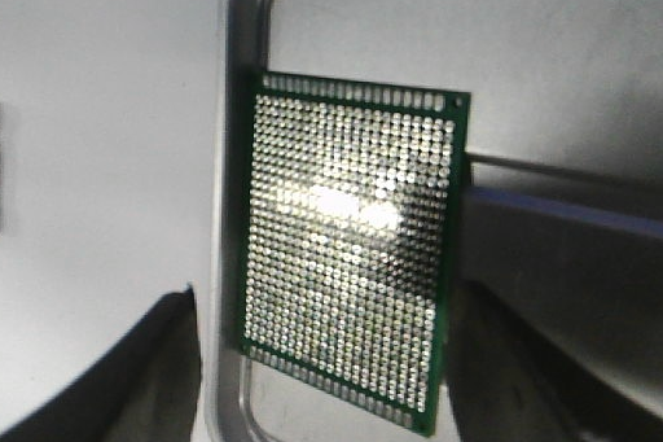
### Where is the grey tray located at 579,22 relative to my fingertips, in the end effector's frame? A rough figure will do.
You'd move 5 cm to the right, 5 cm up and 2 cm forward.

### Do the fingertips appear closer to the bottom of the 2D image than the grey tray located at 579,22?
Yes.

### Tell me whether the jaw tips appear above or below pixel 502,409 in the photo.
The jaw tips appear above pixel 502,409 in the photo.

